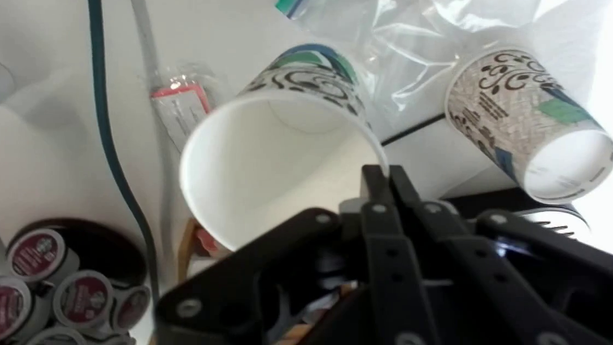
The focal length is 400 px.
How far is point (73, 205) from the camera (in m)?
0.41
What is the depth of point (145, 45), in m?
0.32
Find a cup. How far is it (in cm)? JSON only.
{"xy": [510, 108], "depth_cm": 28.0}
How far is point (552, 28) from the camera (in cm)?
32.0
